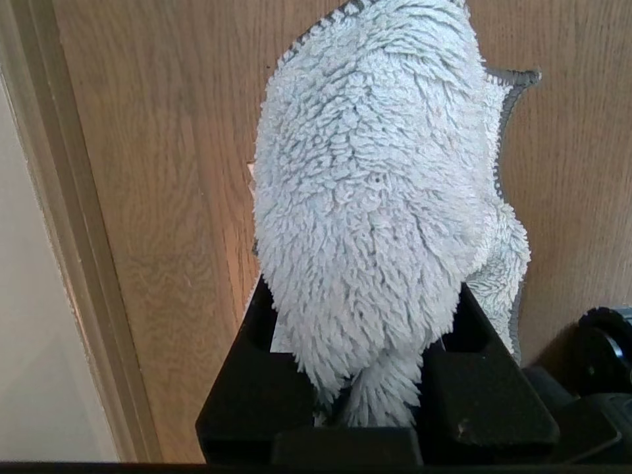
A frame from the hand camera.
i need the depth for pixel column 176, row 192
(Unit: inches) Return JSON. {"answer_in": 19}
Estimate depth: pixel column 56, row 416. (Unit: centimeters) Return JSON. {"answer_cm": 44}
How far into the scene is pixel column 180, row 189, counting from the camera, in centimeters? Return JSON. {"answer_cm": 48}
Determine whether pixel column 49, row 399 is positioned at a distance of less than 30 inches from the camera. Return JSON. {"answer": true}
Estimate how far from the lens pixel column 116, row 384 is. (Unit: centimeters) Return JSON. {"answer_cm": 52}
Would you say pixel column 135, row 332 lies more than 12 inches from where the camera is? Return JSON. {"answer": true}
